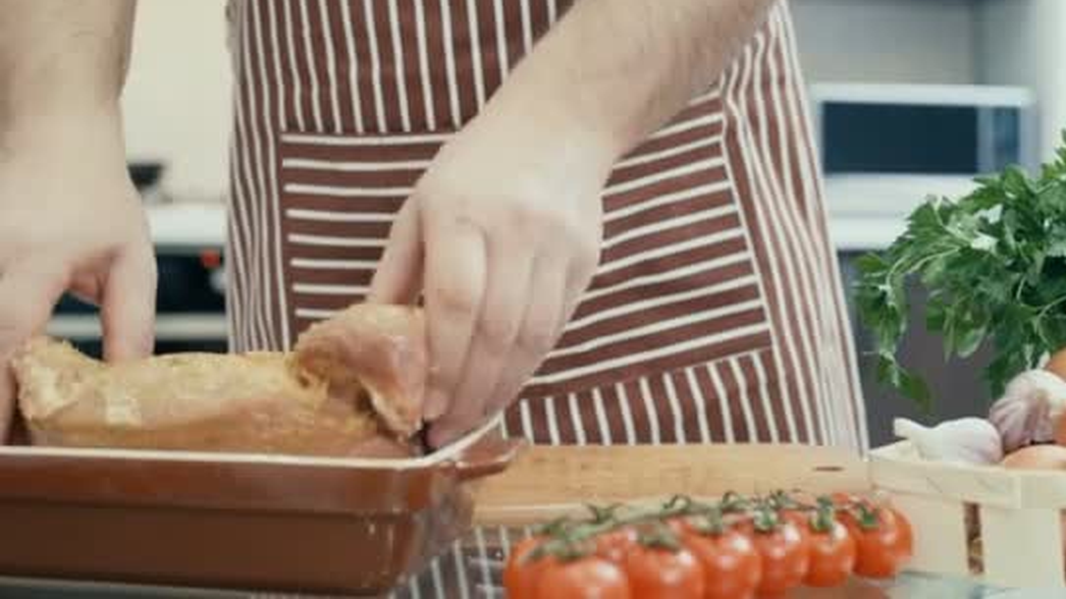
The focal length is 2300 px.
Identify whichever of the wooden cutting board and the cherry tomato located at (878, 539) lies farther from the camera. wooden cutting board
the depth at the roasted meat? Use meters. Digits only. 1.17
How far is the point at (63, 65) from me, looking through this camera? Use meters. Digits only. 1.46
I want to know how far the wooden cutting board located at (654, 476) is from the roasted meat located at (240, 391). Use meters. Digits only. 0.38
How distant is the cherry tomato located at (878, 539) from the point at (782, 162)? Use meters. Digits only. 0.50
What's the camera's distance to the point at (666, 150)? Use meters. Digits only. 1.55
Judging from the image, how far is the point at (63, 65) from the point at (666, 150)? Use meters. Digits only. 0.40
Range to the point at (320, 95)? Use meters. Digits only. 1.58
